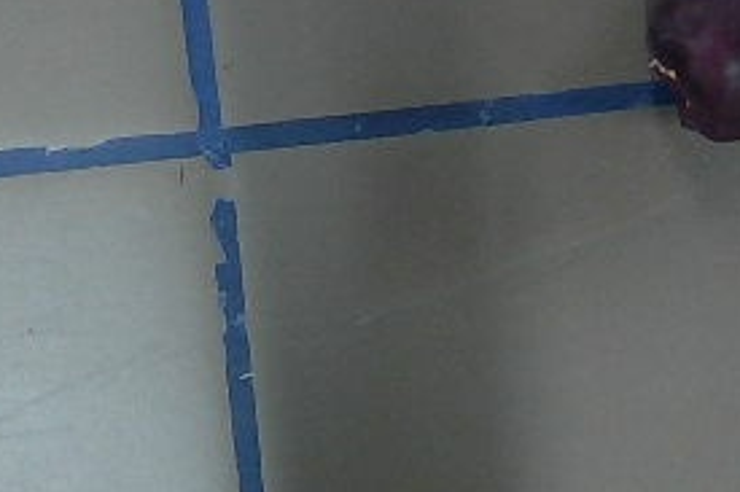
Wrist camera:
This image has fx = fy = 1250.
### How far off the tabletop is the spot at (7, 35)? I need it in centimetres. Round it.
Its height is 0 centimetres.

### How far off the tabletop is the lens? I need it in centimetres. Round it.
The camera is at 48 centimetres.

